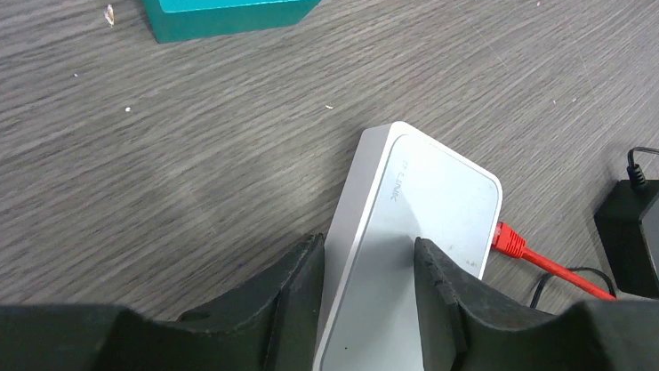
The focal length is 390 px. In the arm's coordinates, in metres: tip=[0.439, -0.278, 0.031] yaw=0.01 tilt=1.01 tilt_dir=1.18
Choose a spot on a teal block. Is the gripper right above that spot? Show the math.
Teal block: pixel (194, 8)
Where the gripper would land: (366, 243)
Offset right in the image ~ -0.064 m
Offset up in the image ~ 0.070 m
Image right, in the arm's axes = (cos(yaw), sin(yaw)) = (cos(0.01), sin(0.01)) = (1.000, 0.010)
Image up, in the arm's axes = (-sin(yaw), cos(yaw)) = (-0.010, 1.000)
Move = offset right * image right + offset up * image up = -0.064 * (1.000, 0.010) + 0.070 * (-0.010, 1.000) = (-0.065, 0.069) m
Target = tip + move = (0.439, -0.278) + (-0.065, 0.069) = (0.374, -0.209) m
Length of the move = sqrt((-0.065)**2 + 0.069**2) = 0.095 m
Lined up (within 0.02 m)? 0.095 >= 0.02, so no
